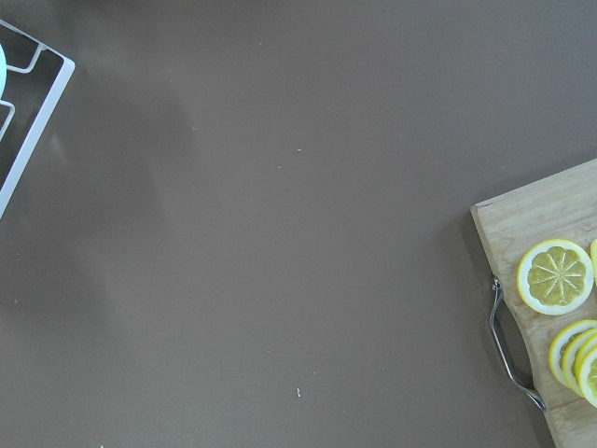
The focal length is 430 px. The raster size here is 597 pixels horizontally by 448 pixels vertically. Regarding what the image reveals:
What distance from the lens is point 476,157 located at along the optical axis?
35.1 cm

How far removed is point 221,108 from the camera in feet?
1.185

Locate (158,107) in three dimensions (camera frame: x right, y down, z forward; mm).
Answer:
(-118, -100, 365)

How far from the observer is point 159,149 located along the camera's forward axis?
36.7cm

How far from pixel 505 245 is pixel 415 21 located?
0.191 m

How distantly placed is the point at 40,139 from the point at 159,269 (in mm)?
152

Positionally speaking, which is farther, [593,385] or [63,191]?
[63,191]

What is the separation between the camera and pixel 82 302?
0.380 meters

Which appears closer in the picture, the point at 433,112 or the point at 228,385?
the point at 433,112

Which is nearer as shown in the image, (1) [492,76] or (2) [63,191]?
(1) [492,76]

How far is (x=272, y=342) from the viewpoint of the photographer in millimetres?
371

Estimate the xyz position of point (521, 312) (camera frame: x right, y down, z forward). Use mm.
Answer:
(176, 67, 341)

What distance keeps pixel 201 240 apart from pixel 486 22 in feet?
0.952

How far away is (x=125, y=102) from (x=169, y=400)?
10.25 inches

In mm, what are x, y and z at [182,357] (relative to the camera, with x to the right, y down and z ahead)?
(-101, 113, 377)

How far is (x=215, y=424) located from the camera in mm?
380

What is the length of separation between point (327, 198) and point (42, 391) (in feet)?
1.011

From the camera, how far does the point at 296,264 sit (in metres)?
0.366

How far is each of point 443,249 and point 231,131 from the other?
0.659ft

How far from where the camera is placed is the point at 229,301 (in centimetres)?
37.1

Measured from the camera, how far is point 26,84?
365 millimetres
